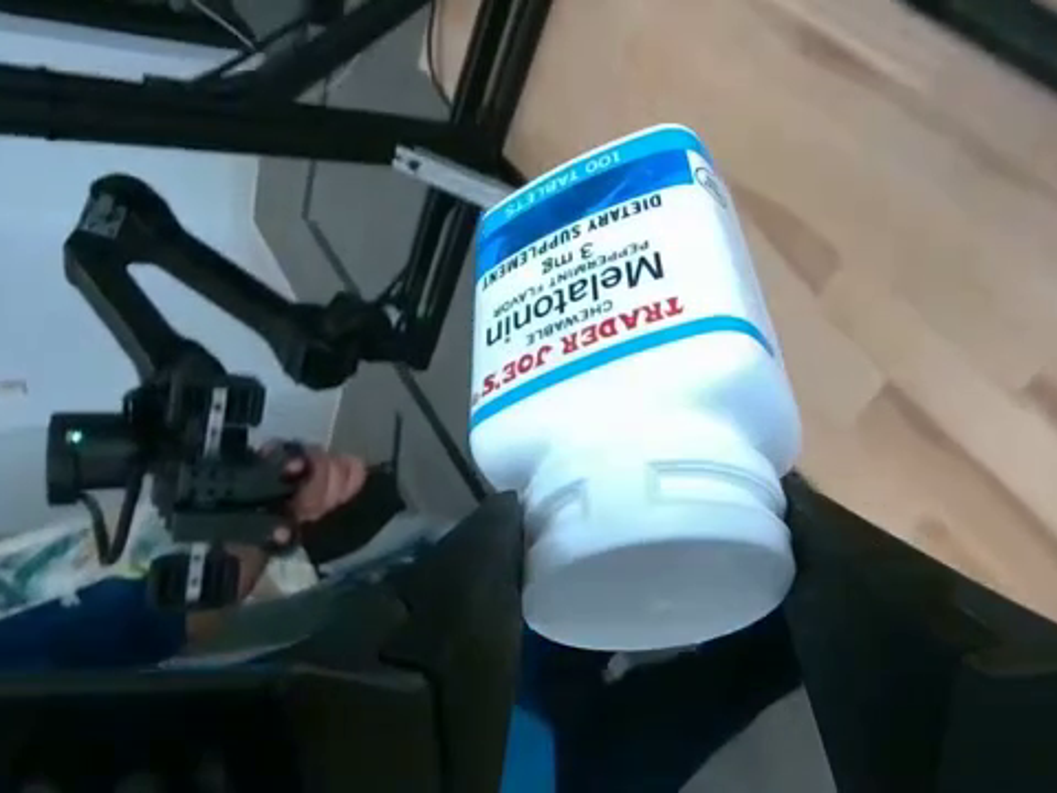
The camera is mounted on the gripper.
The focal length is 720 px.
The white bottle width (metres)? Round it. Number only.
0.05
What is the longest measurement of the white bottle (metres)? Round it. Number only.
0.08
